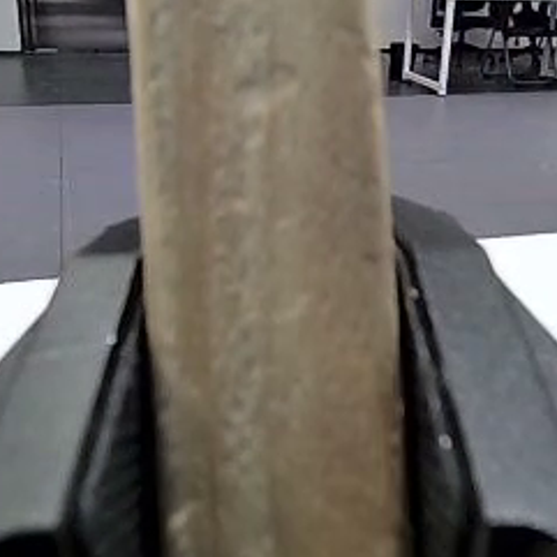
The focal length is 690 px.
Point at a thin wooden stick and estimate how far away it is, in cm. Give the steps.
Pixel: (266, 204)
Endpoints: (149, 312), (393, 297)
Apparent span = √((393 − 149)² + (312 − 297)²) = 244 px
True span ≈ 2.3 cm
Depth = focal length × true span ÷ apparent span = 690 × 2.3 ÷ 244 = 6.5 cm
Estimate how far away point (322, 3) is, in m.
0.065
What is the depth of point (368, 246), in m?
0.065
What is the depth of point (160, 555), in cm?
6.6
